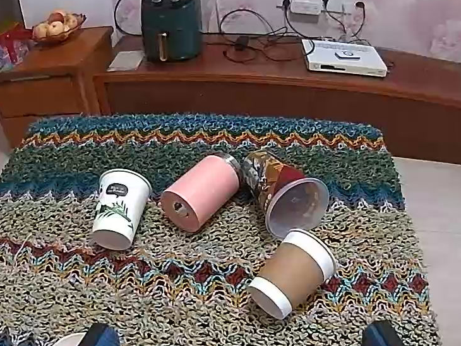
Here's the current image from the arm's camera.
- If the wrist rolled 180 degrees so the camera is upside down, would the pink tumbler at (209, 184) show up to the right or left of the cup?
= right
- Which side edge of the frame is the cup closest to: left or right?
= right
